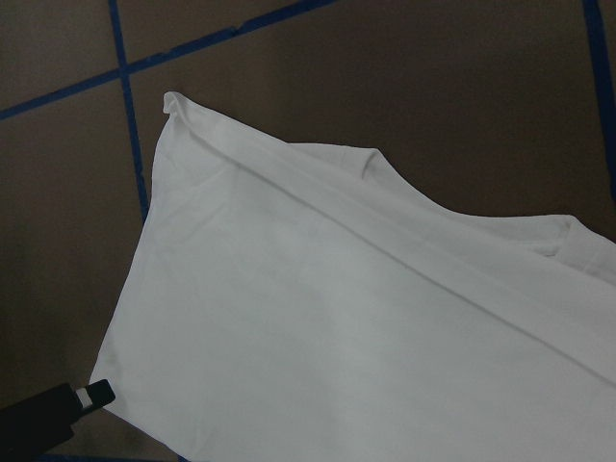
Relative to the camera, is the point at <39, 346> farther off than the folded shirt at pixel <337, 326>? Yes
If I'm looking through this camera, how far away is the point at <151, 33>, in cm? The point at <151, 33> sits about 41.9 cm away.
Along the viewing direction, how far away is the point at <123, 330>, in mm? Somewhere near 450 mm.
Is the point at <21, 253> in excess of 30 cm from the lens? Yes
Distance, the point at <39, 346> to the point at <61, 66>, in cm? About 30.6 cm.
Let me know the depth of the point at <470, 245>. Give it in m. Maybe 0.330 m.
